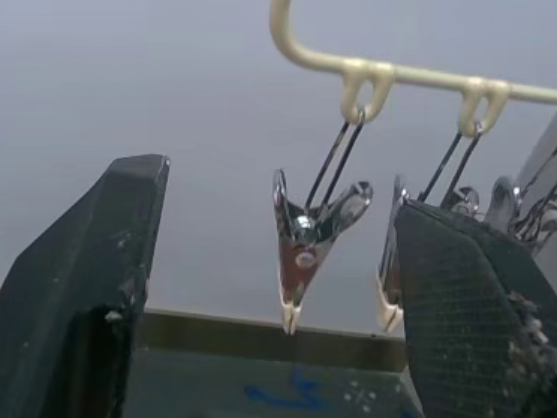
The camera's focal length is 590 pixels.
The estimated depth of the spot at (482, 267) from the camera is 8.0 centimetres.
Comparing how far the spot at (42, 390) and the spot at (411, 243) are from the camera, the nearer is the spot at (42, 390).
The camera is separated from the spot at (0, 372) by 7.8 centimetres.
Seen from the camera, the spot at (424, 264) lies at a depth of 9.7 centimetres.
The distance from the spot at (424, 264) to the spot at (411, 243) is 0.7 centimetres.
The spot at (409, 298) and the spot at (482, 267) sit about 2.2 centimetres from each other.
